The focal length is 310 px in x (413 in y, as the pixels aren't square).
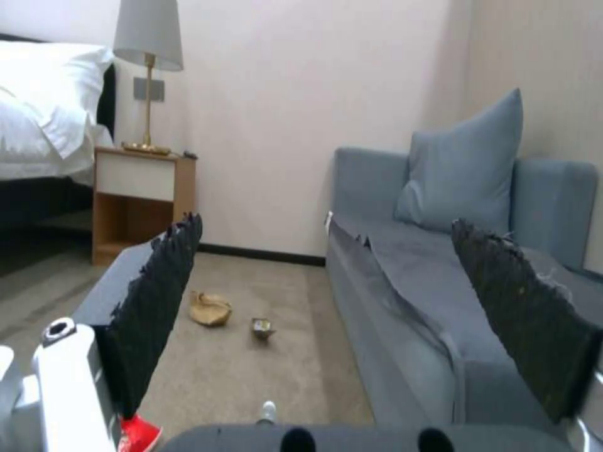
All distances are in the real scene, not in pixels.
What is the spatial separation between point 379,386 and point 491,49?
1.611 metres

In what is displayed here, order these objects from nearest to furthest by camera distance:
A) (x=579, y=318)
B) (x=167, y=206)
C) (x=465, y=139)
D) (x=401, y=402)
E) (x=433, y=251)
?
(x=579, y=318), (x=401, y=402), (x=433, y=251), (x=465, y=139), (x=167, y=206)

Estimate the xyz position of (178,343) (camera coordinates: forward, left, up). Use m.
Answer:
(1.017, 0.408, -0.288)

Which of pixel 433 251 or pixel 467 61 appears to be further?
pixel 467 61

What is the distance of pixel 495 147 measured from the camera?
49.08 inches

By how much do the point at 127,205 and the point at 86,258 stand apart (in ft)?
1.027

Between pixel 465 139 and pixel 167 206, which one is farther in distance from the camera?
pixel 167 206

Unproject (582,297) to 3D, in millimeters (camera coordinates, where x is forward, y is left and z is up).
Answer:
(78, -73, -14)

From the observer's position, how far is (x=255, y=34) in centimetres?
182.6

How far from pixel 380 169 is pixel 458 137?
453 mm

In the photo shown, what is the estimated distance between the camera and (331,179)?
1940 mm

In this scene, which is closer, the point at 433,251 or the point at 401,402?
the point at 401,402

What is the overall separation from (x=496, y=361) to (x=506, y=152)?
40.60 inches

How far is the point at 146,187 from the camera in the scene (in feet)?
4.891

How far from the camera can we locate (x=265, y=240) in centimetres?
195.9

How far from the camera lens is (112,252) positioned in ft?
5.026

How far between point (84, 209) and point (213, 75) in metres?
0.907

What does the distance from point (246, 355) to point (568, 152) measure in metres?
1.318

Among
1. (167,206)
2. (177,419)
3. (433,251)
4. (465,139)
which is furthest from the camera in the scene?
(167,206)

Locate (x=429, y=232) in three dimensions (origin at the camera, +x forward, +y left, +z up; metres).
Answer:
(1.345, -0.567, -0.015)

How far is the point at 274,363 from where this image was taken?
0.990 metres

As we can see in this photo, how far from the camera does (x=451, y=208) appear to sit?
53.83 inches

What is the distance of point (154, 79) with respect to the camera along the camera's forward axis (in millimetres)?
1830
